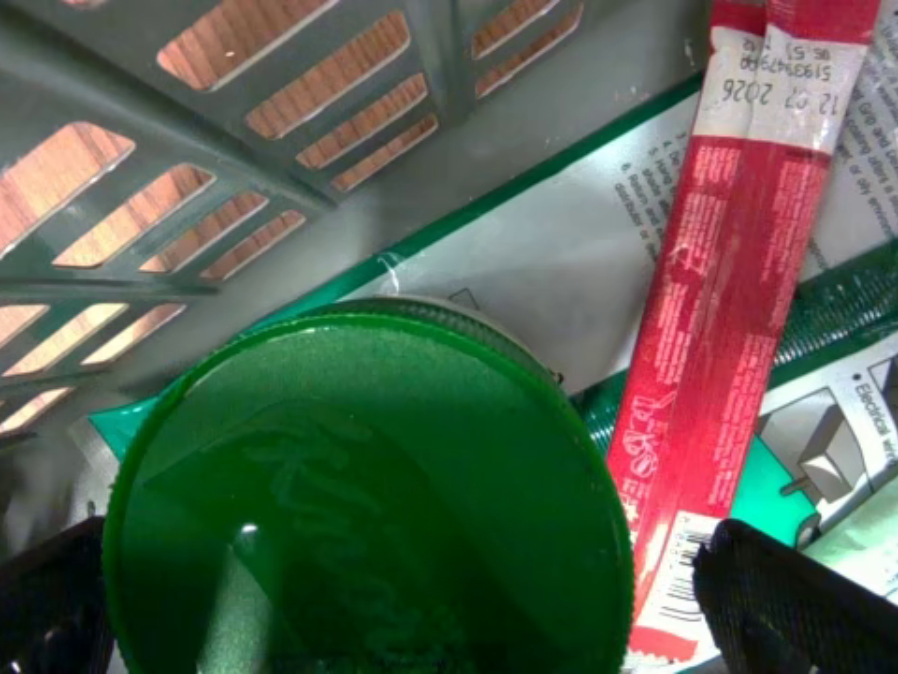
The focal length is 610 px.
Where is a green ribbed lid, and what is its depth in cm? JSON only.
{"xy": [367, 525], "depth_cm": 7.1}
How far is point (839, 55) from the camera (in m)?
0.129
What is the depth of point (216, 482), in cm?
7.2
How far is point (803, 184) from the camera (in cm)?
13.1
